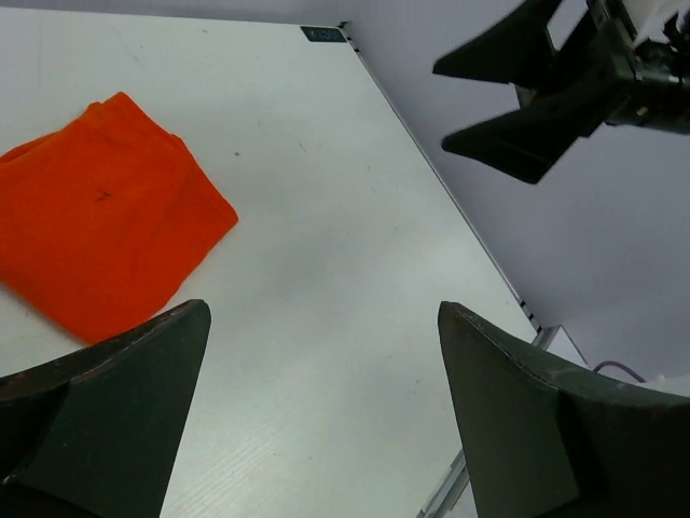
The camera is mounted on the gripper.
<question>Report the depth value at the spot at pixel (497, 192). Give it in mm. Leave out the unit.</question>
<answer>807</answer>
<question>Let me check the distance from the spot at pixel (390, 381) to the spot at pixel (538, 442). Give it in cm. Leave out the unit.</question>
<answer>47.7</answer>
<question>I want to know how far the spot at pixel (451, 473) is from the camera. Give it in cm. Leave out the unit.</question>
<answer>53.1</answer>
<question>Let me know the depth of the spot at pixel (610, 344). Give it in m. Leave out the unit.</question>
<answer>0.791</answer>
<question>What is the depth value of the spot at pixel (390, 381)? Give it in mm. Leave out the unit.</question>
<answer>535</answer>
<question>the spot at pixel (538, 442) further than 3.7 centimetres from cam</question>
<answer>Yes</answer>
